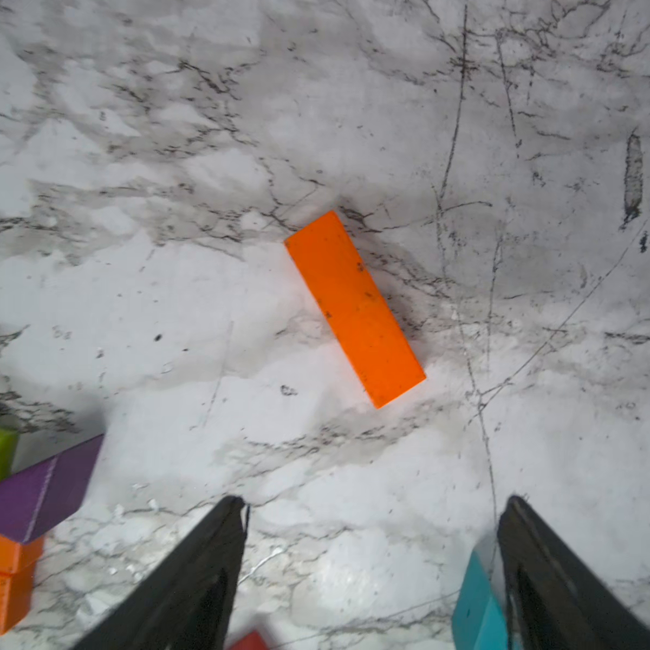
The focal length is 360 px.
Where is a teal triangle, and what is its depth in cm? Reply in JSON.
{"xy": [476, 608], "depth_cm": 16.7}
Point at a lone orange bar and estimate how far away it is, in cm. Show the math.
Location: (355, 307)
Endpoints: (308, 225), (402, 394)
Span in the image = √((402 - 308)² + (394 - 225)²) = 193 px
Actual span ≈ 8.9 cm
Depth = focal length · actual span / span in the image = 360 · 8.9 / 193 = 16.6 cm
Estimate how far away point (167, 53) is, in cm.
19.1
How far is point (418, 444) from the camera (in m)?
0.189
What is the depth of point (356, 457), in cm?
18.9
